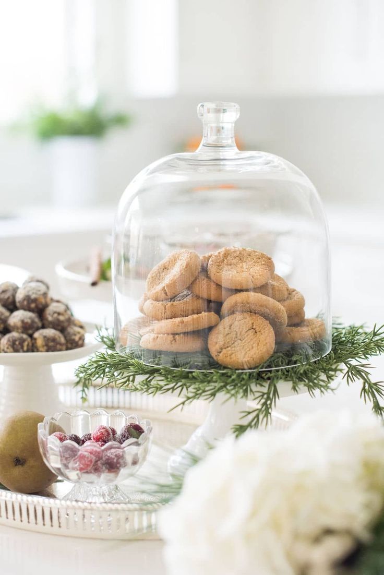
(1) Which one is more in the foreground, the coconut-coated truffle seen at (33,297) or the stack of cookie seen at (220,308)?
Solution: the stack of cookie
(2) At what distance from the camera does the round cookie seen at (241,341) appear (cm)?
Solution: It's roughly 100.0 cm from the lens.
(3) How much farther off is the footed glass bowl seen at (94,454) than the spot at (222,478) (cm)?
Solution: That's about 27.2 cm.
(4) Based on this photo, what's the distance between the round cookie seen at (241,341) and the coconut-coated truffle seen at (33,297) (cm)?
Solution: I'd say 30.3 cm.
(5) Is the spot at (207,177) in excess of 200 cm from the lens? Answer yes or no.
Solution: no
